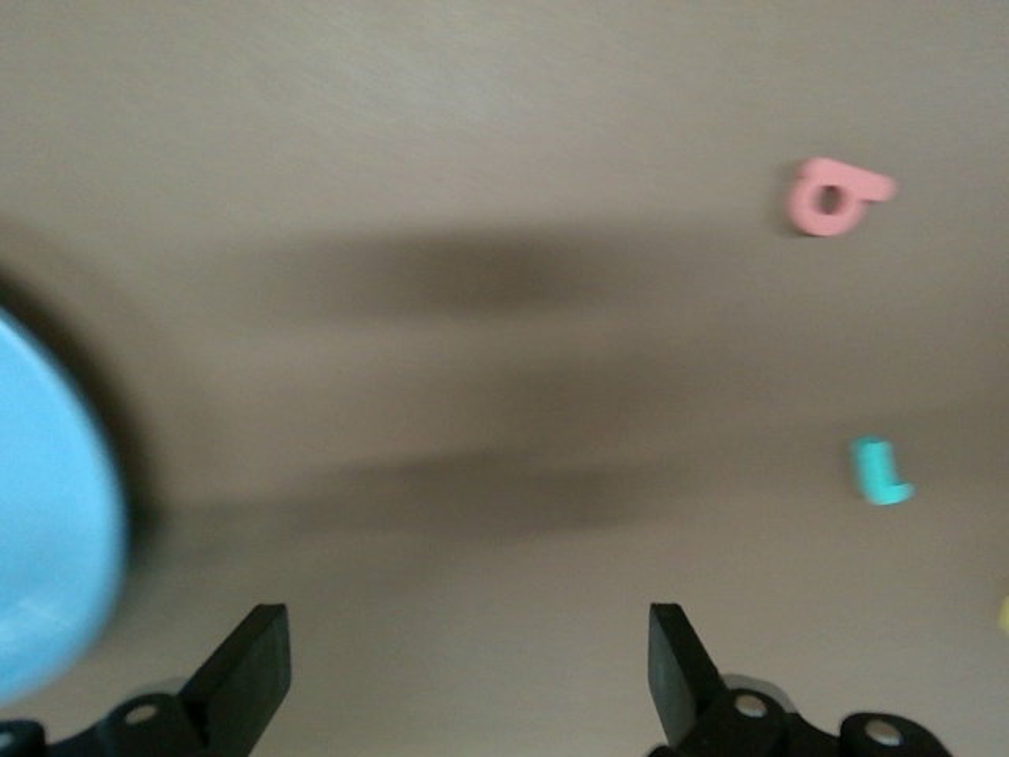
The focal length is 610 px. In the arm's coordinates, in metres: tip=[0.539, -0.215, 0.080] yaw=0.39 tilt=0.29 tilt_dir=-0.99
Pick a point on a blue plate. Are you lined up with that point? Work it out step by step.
Blue plate: at (60, 495)
Where the gripper would land: (470, 461)
Error right in the picture ≈ -0.152 m
Error up in the picture ≈ 0.000 m
Picture right, in the arm's axes = (cos(yaw), sin(yaw)) = (cos(0.39), sin(0.39)) = (0.925, 0.380)
Picture up, in the arm's axes = (-sin(yaw), cos(yaw)) = (-0.380, 0.925)
Move = error right * picture right + error up * picture up = -0.152 * (0.925, 0.380) + 0.000 * (-0.380, 0.925) = (-0.141, -0.058) m
Goal = tip + move = (0.539, -0.215) + (-0.141, -0.058) = (0.398, -0.273) m
Length of the move = sqrt((-0.141)^2 + (-0.058)^2) = 0.152 m
Lined up (within 0.02 m)? 0.152 >= 0.02, so no
